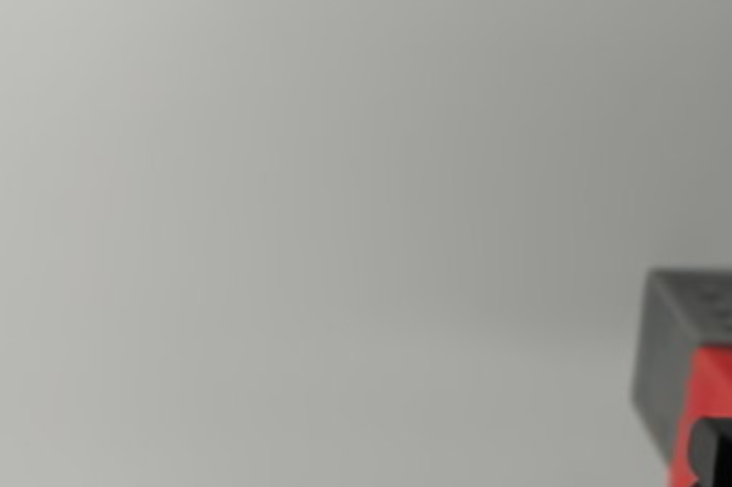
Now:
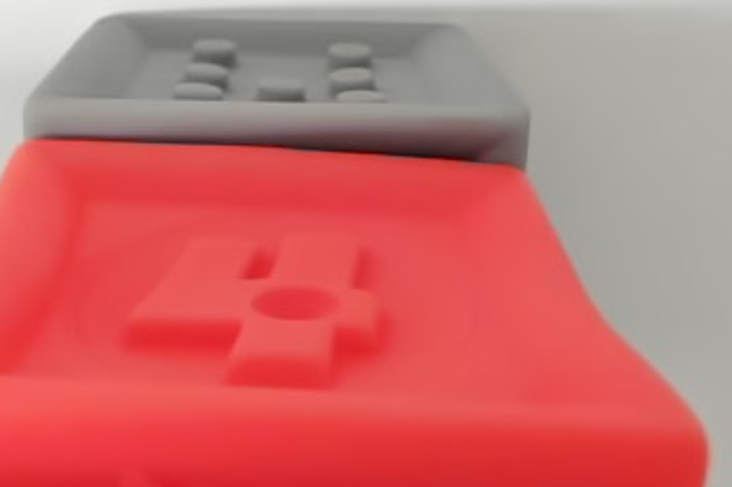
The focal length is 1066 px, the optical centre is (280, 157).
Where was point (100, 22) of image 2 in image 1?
[654, 274]
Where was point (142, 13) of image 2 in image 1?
[668, 268]
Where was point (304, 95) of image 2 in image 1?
out of view
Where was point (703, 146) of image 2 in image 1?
out of view
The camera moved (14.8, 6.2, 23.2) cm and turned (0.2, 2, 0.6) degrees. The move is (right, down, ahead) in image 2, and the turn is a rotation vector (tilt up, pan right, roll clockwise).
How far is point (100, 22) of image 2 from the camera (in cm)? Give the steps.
Same point in image 1: (654, 274)
Lens distortion: small
With the camera's turn undone = (654, 274) rotated by (-0.2, -2, -0.6) degrees = (614, 273)
Shift in x = 614 - 100 = 514 px
Pixels from centre = 614 - 280 = 334 px
Depth = (focal length * move right - pixels from centre * move ahead) / shift = (1066 * 14.8 - 334 * 23.2) / 514 = (15776.8 - 7748.8) / 514 = 8028 / 514 = 15.6 cm
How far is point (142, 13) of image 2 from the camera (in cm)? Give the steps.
Same point in image 1: (668, 268)
Lens distortion: small
With the camera's turn undone = (668, 268) rotated by (-0.2, -2, -0.6) degrees = (628, 267)
Shift in x = 628 - 142 = 486 px
Pixels from centre = 628 - 280 = 348 px
Depth = (focal length * move right - pixels from centre * move ahead) / shift = (1066 * 14.8 - 348 * 23.2) / 486 = (15776.8 - 8073.6) / 486 = 7703.2 / 486 = 15.9 cm
